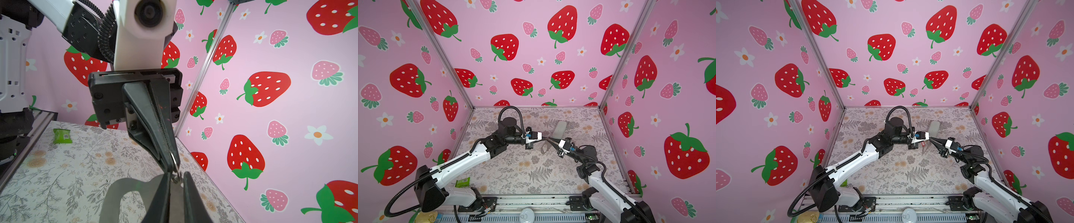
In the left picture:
Prompt: how much further back is point (224, 88) compared to the green packet at pixel (62, 136)
In inches, please. Round it. Number only.
Response: 11

Prompt: Find the distance between point (61, 90) and the camera. In inches, please. Round it. Number only.
Response: 24

Prompt: What depth would a depth sensor at the camera report for point (199, 174)? In inches, please. Round it. Number only.
Response: 26

Prompt: Estimate the camera's range to point (324, 125). In inches, please. Round it. Number only.
Response: 16

Prompt: in the picture how much farther away point (222, 177) is than point (131, 94)
In inches, please. Round it. Number only.
Response: 21

